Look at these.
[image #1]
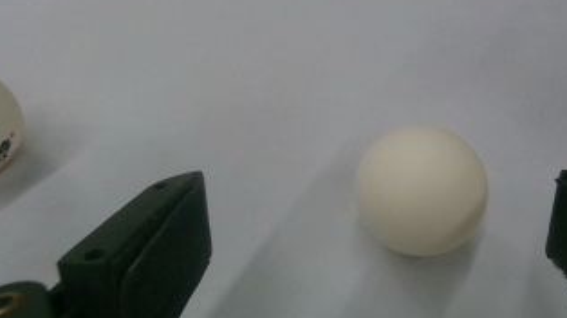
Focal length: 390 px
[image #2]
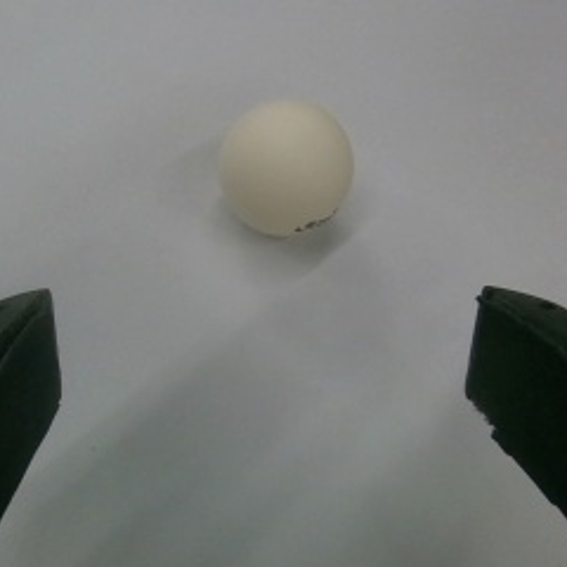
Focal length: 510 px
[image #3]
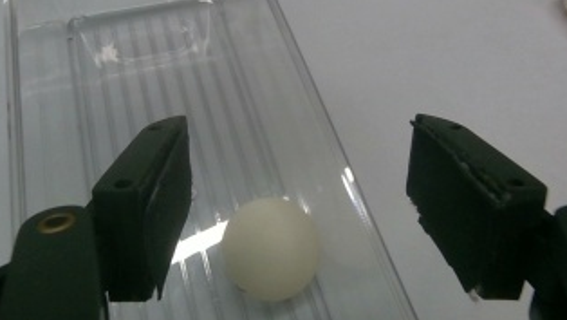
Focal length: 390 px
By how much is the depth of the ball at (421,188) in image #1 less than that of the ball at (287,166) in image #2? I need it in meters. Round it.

0.03m

